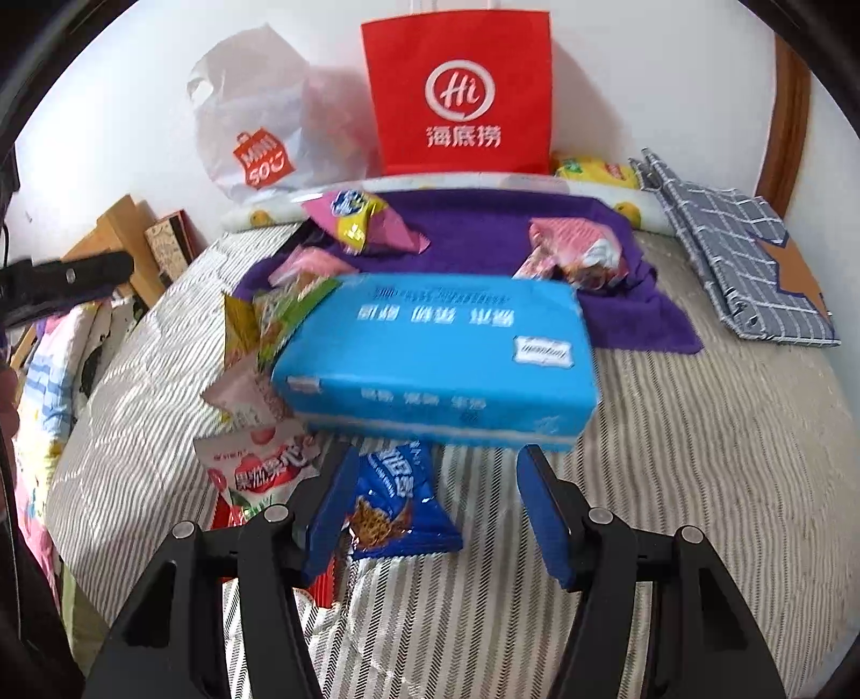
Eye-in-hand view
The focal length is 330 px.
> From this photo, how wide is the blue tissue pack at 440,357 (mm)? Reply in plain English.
Something like 91 mm.
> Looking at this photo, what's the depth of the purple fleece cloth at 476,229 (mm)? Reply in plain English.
Its depth is about 329 mm.
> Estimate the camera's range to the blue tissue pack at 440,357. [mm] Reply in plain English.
Depth: 145 mm.
